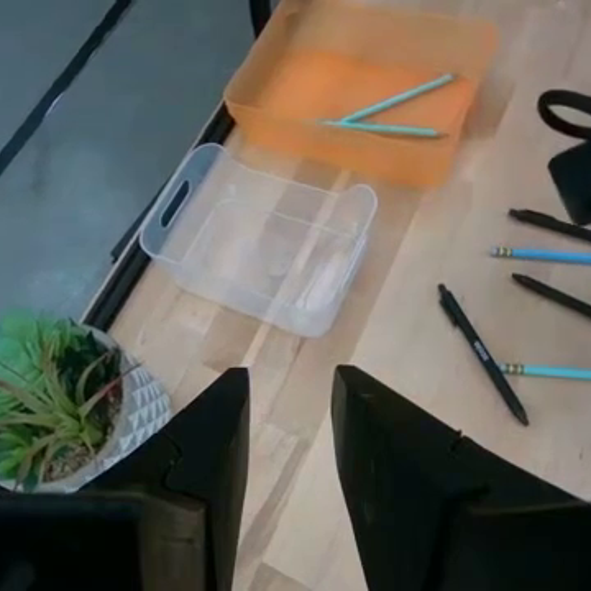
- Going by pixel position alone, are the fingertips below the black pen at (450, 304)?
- Yes
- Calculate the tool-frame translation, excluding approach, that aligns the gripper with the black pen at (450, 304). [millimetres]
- Right: 185mm, down: 118mm
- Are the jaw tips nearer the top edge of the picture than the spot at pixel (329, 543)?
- Yes
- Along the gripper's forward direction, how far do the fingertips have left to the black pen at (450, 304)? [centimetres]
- 37.1cm
